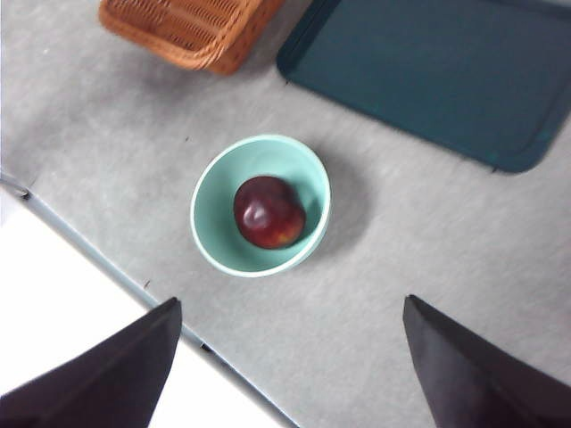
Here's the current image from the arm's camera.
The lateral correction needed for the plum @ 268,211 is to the left.
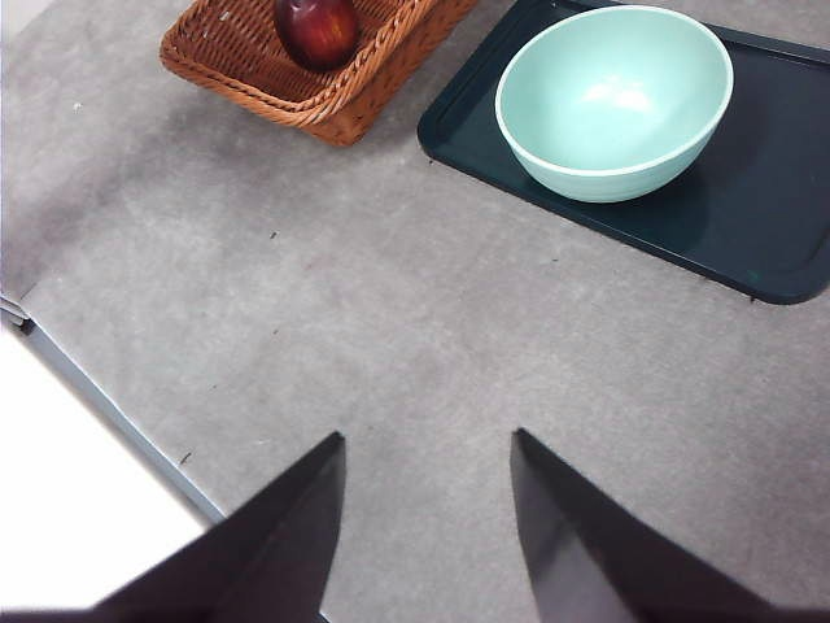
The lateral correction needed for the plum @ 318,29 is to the left.
